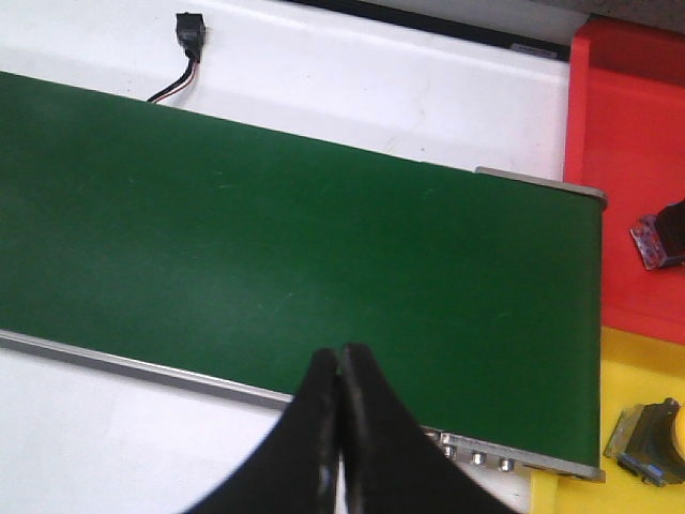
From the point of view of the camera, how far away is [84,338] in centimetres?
26.1

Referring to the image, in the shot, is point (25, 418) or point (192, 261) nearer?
point (192, 261)

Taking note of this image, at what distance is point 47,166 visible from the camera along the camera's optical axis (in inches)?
11.77

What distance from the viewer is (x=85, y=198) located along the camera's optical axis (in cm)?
29.2

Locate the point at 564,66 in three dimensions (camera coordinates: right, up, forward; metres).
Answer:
(0.187, 0.147, 0.440)

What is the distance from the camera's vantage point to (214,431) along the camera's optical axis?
0.312 meters

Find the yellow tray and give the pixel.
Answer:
(577, 482)

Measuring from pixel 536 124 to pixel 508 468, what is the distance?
265 mm

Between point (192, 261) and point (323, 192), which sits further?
point (323, 192)

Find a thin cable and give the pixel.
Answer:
(189, 32)

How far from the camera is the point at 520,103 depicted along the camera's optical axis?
0.422 m

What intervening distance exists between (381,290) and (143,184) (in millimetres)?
145

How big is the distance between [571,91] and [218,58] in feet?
0.892

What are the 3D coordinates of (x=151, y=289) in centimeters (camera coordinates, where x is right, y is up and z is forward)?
(-9.7, -2.3, 27.3)

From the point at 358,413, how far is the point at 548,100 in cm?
40.4

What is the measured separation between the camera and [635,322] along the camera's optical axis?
0.319m

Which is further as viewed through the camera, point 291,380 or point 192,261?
point 192,261

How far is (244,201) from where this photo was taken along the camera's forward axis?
11.68 inches

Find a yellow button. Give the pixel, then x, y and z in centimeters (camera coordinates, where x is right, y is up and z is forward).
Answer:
(680, 431), at (16.3, -8.9, 25.3)

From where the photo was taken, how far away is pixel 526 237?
29.6 cm

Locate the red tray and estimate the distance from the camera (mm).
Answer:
[626,130], 414 mm
